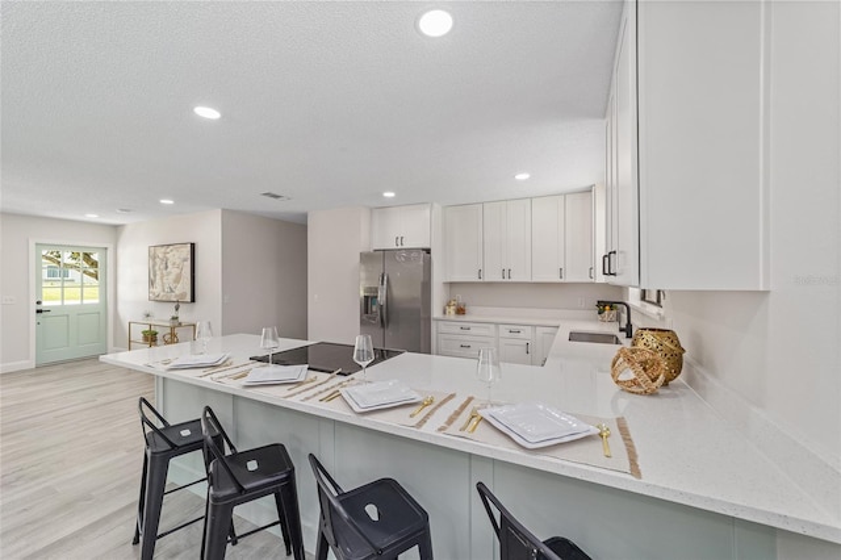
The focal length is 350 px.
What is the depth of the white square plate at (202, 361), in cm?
191.5
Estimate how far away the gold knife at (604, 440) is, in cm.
106.1
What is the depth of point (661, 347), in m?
1.468
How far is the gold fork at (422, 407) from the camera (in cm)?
132.0
